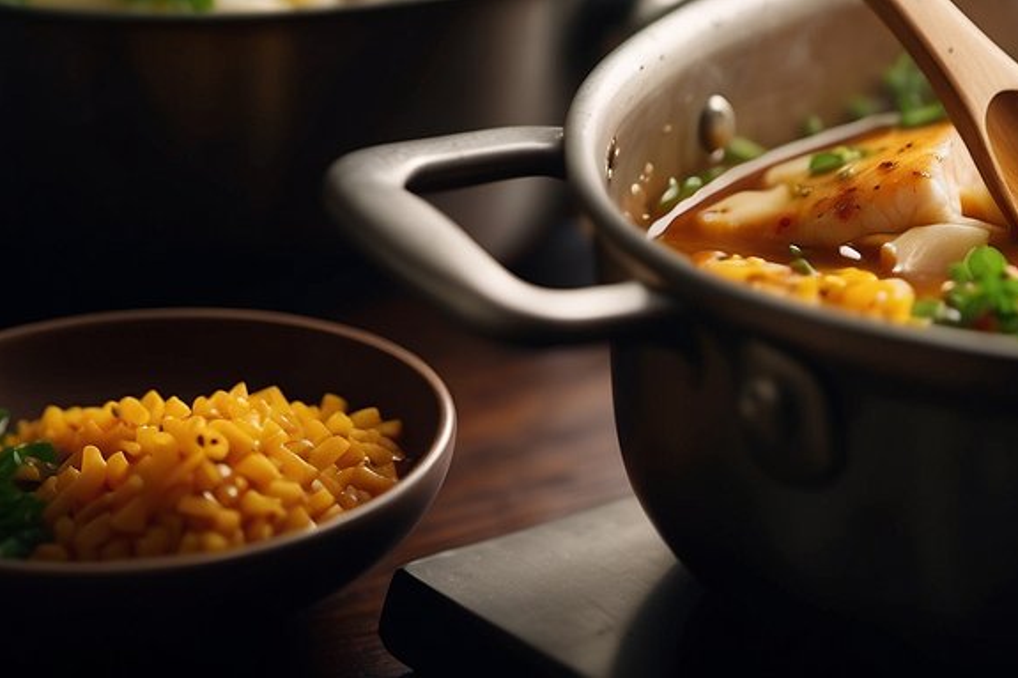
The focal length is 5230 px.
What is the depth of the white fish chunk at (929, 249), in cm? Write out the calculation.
Edge pixels: (880, 254), (990, 239)
Physical size ≈ 2.3 cm
Size in the image = √((990 − 880)² + (254 − 239)²) = 111 px
Distance from the camera = focal length × physical size ÷ size in the image = 5230 × 2.3 ÷ 111 = 108.4 cm
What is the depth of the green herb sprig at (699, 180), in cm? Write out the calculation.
Edge pixels: (661, 207), (759, 144)
Physical size ≈ 2.5 cm
Size in the image = √((759 − 661)² + (207 − 144)²) = 117 px
Distance from the camera = focal length × physical size ÷ size in the image = 5230 × 2.5 ÷ 117 = 111.8 cm
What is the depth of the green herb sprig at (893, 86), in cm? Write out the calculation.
Edge pixels: (849, 111), (945, 112)
Physical size ≈ 2.2 cm
Size in the image = √((945 − 849)² + (112 − 111)²) = 96 px
Distance from the camera = focal length × physical size ÷ size in the image = 5230 × 2.2 ÷ 96 = 119.9 cm
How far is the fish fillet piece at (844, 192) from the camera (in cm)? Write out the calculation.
Edge pixels: (671, 230), (982, 179)
Physical size ≈ 6.8 cm
Size in the image = √((982 − 671)² + (230 − 179)²) = 315 px
Distance from the camera = focal length × physical size ÷ size in the image = 5230 × 6.8 ÷ 315 = 112.9 cm
